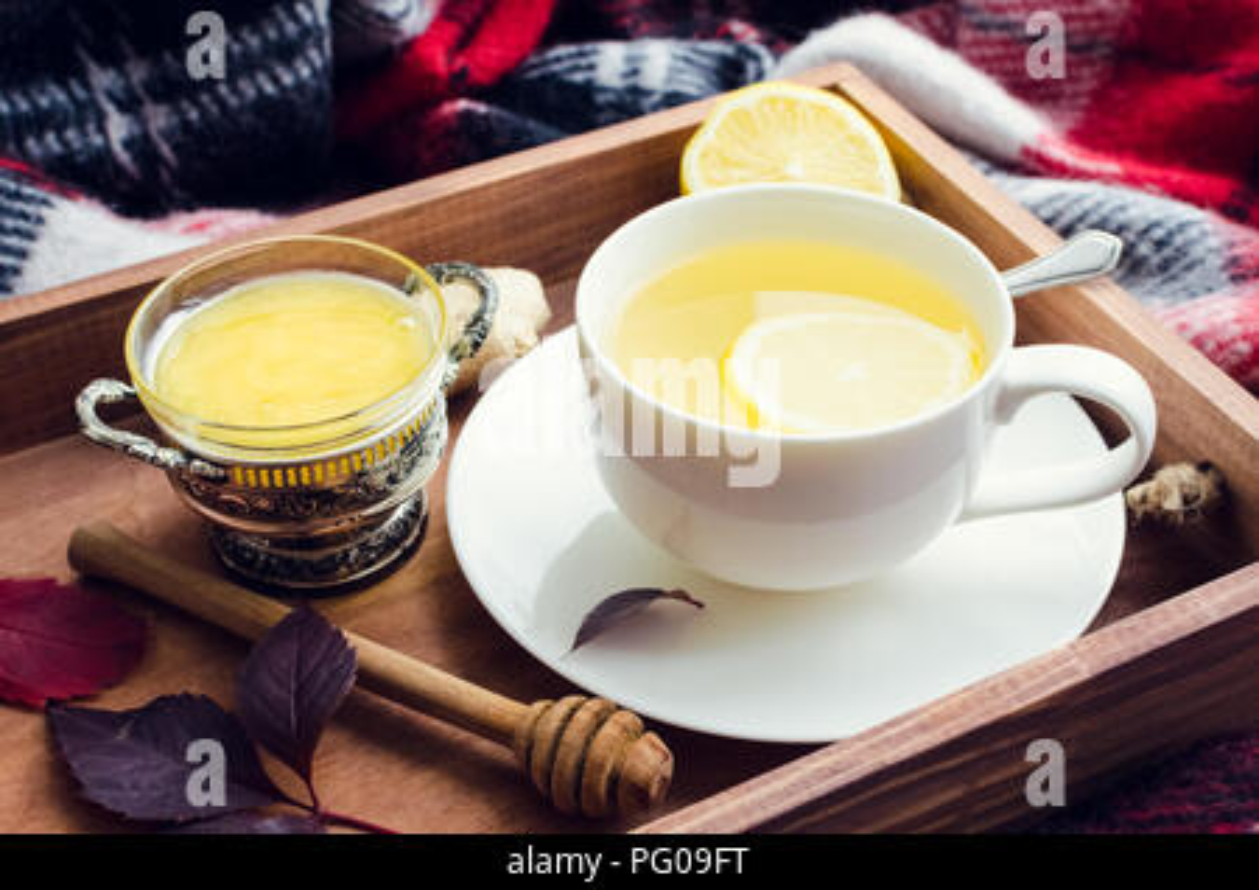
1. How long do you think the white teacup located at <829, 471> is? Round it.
Around 12 centimeters.
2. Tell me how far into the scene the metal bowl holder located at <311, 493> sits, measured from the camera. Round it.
Around 53 centimeters.
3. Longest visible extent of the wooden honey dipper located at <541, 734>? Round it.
Around 14 centimeters.
